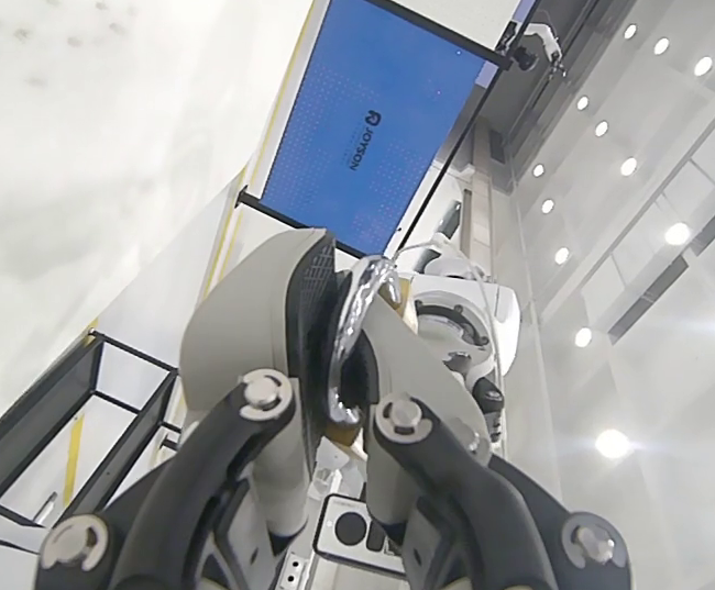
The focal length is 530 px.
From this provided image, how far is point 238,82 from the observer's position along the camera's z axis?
0.43 metres

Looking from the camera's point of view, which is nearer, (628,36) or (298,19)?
(298,19)

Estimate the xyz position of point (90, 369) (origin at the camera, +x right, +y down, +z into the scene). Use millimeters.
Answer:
(-1188, 333, 2308)

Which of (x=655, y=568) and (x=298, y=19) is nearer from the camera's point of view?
(x=298, y=19)

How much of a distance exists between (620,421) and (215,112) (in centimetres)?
1065.6

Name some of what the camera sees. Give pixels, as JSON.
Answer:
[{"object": "silver shackle", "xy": [360, 304]}]

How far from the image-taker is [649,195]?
10.07 m

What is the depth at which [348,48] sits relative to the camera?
2.95 m

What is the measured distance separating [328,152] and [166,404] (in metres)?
1.83

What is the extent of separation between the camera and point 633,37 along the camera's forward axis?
11.40 metres

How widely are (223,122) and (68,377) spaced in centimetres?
204.9

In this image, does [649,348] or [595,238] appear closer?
[649,348]

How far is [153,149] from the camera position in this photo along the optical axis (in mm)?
330

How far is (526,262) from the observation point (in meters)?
11.50

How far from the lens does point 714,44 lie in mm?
9822

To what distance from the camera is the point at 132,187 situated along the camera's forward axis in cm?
33.2

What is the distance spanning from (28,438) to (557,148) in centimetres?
1231.7

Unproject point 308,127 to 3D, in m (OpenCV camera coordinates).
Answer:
(-0.305, -1.047, 3.274)
